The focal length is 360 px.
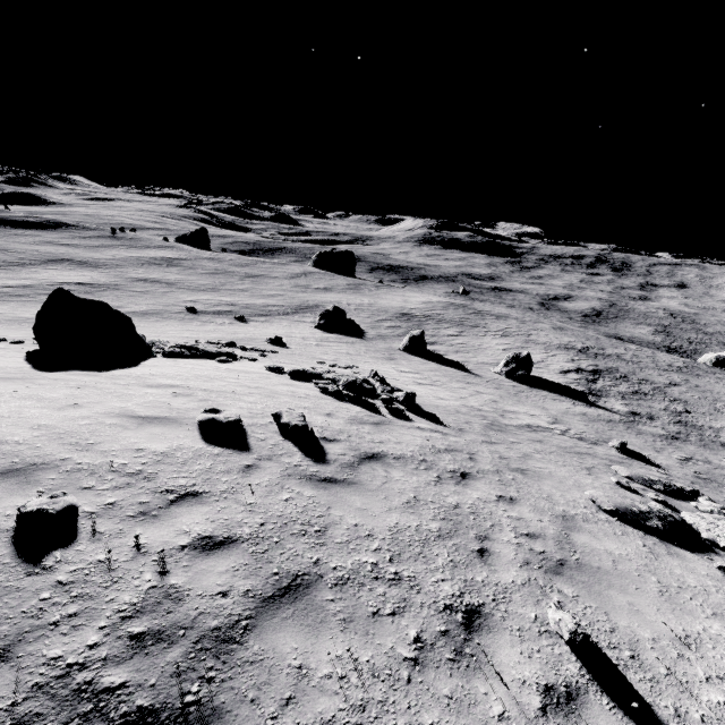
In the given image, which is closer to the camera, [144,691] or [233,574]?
[144,691]

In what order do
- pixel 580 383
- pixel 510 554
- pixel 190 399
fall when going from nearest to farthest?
1. pixel 510 554
2. pixel 190 399
3. pixel 580 383

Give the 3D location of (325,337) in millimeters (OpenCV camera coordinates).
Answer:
(-3574, -2474, 35188)

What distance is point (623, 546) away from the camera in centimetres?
685

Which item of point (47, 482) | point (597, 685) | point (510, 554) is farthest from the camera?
point (510, 554)

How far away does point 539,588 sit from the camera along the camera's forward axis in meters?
5.18

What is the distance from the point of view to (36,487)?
15.5ft

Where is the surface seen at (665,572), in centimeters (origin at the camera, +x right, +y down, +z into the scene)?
(524, 363, 627)

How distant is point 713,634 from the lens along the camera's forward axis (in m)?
5.03

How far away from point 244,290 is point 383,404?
5000cm

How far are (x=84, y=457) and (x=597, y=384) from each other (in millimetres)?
34726

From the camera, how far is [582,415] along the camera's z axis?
21.8 meters

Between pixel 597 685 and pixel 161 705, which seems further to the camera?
pixel 597 685

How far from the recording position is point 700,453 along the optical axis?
19.2 meters

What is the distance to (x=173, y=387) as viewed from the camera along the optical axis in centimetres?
993

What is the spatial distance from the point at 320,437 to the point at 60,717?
6.14 metres

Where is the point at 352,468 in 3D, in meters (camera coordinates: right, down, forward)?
(-0.20, 2.15, 7.37)

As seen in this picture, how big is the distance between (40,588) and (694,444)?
92.0 ft

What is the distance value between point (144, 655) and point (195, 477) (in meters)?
2.86

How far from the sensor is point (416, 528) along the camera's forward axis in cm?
584

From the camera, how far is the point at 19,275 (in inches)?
1938

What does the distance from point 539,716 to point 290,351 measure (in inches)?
909

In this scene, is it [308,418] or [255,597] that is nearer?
[255,597]
